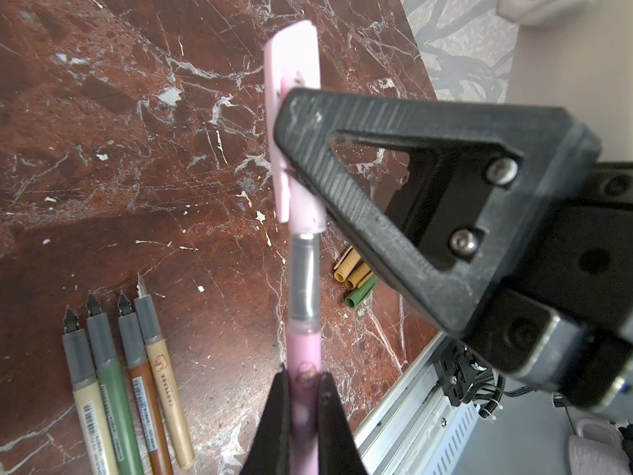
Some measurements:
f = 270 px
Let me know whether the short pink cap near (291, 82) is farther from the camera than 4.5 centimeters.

yes

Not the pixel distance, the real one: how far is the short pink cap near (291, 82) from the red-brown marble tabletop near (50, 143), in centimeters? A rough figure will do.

20 centimeters

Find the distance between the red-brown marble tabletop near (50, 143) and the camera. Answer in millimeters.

169 millimeters

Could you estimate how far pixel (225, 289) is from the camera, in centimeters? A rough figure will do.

22 centimeters

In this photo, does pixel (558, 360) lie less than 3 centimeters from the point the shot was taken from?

no

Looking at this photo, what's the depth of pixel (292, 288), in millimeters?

84 millimeters

